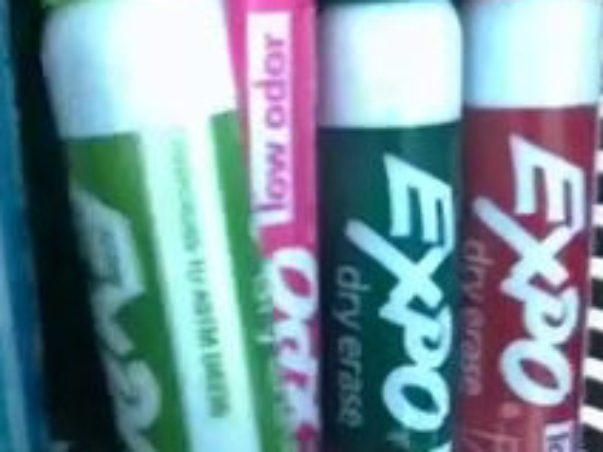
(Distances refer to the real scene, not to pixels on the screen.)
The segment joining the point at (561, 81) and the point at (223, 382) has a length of 5.5 centimeters.
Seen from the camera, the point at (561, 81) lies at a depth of 11.2 centimeters.
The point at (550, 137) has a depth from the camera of 11.2 centimeters.
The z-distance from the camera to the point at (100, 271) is 8.0 centimeters.
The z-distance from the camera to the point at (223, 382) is 8.2 centimeters.
